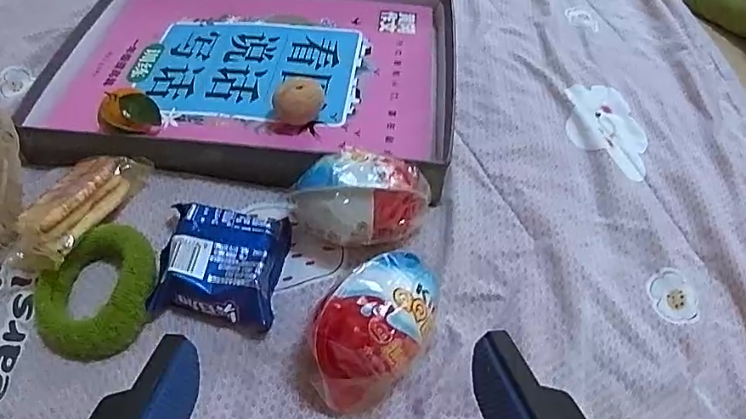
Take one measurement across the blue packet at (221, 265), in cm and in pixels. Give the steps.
Physical size ≈ 6.0 cm
Edges: (160, 255), (279, 276)
Size in the image = √((279 − 160)² + (276 − 255)²) = 121 px
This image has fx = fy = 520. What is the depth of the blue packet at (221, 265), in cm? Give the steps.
Depth = focal length × physical size ÷ size in the image = 520 × 6.0 ÷ 121 = 25.8 cm
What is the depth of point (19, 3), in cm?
45.3
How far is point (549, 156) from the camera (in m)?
0.33
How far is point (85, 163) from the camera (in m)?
0.29
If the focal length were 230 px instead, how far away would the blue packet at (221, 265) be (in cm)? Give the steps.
Depth = focal length × physical size ÷ size in the image = 230 × 6.0 ÷ 121 = 11.4 cm
